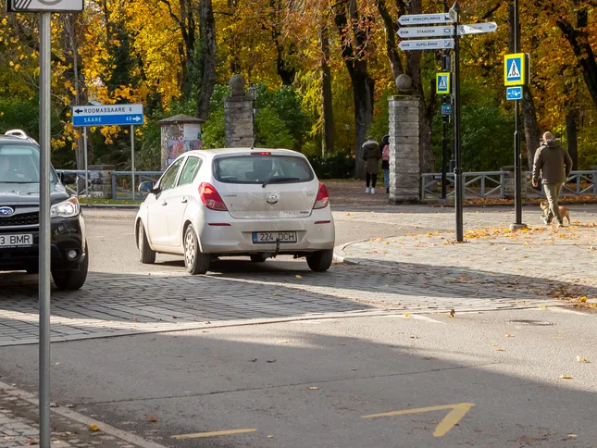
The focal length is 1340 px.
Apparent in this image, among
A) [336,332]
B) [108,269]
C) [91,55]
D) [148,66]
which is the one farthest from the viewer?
[148,66]

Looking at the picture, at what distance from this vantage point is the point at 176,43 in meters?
57.3

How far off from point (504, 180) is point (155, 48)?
82.0 ft

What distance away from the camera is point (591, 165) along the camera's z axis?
56.0 m

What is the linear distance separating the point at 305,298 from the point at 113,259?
5783 millimetres

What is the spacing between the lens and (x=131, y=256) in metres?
19.9

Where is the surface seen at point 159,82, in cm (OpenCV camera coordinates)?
(-633, -644, 6075)

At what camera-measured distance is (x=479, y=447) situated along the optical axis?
7.37 meters

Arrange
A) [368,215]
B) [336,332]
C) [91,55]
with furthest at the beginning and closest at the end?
1. [91,55]
2. [368,215]
3. [336,332]

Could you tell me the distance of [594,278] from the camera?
15.8 meters

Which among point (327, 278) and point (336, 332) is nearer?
point (336, 332)

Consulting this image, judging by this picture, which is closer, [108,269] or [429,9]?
[108,269]

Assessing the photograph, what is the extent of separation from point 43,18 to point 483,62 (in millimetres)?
40541

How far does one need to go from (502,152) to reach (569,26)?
11.6 meters

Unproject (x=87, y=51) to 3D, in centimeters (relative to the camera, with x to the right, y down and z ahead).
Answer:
(-738, -603, 4632)

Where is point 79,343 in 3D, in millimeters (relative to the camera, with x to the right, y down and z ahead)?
(-1860, 1017, 11341)

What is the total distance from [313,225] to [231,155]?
133 centimetres

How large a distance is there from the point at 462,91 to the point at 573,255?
1320 inches

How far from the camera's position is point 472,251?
65.2 feet

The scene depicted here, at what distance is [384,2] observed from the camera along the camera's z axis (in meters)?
38.4

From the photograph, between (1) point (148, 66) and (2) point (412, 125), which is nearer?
(2) point (412, 125)

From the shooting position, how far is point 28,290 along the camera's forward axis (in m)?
15.8

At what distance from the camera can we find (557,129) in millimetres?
56358
